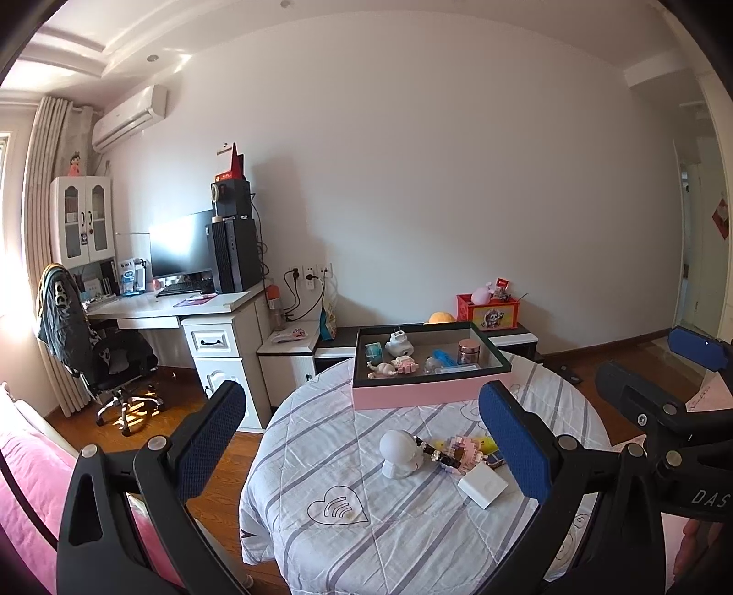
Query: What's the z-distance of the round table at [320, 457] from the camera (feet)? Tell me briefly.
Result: 1.2 feet from the camera.
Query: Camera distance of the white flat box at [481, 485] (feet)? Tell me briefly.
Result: Somewhere near 0.8 feet.
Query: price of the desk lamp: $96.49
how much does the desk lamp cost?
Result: it costs $96.49
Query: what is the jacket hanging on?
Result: the jacket is hanging on the back of the office chair.
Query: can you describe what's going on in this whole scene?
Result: it's a bright room with a cloth-covered round table in front, holding an open box of small items and a few loose things. behind it there's a plain pale wall, with a white desk, a monitor and an office chair over on the left. dark gripper jaws with blue pads stick into the view from the bottom and right.
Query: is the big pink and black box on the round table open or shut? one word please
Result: open
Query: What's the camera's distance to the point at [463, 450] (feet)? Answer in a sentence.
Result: I'd say 1.0 feet.
